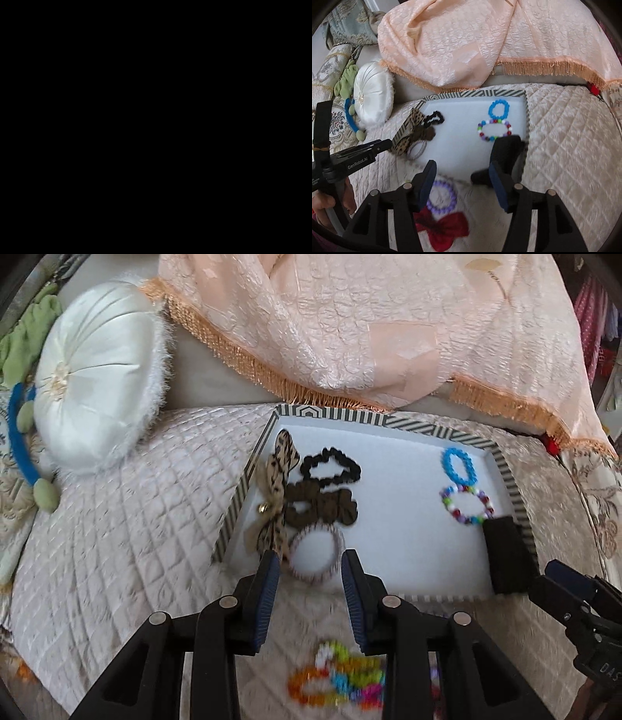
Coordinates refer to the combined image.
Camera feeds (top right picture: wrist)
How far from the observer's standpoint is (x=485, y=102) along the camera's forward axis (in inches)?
12.32

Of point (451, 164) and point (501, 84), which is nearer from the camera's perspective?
point (451, 164)

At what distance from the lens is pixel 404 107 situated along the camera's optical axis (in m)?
0.529

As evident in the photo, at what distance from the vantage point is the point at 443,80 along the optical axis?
363 millimetres

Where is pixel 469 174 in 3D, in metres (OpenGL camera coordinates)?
(0.014, -0.075, -0.205)

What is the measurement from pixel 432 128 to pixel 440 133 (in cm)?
2.7

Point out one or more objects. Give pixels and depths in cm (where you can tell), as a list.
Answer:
- purple bead bracelet (442,197)
- black block (505,153): 16.7 cm
- striped-rim tray (476,93): 30.6 cm
- blue bead bracelet (499,109)
- red bow (443,228): 13.5 cm

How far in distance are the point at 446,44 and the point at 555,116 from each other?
38.4 centimetres

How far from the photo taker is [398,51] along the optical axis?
34.4cm

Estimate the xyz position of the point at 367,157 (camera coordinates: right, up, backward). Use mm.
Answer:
(-124, -32, -118)

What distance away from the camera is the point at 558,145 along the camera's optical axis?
0.170 meters

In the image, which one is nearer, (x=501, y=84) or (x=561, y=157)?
(x=561, y=157)

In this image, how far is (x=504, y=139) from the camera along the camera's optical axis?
19.1 cm

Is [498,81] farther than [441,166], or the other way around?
[498,81]

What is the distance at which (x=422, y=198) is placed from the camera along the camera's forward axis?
72 millimetres

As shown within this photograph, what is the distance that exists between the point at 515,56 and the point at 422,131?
1.078ft

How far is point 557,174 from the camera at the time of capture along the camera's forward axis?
0.142 meters

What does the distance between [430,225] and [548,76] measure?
47.1 centimetres
